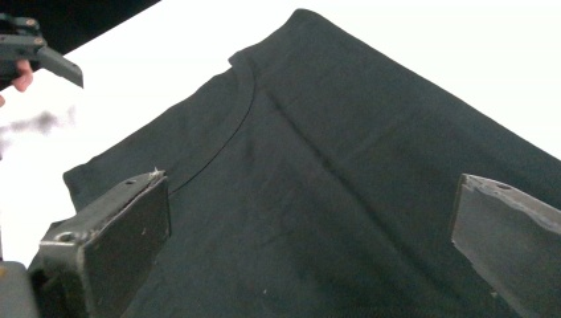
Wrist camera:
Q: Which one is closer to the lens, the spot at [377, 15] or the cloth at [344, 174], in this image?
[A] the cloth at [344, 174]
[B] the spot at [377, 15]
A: A
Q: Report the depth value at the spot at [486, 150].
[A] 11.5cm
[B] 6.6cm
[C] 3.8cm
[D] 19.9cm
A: D
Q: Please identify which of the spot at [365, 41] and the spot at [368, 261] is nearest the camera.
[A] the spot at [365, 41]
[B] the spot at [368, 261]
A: B
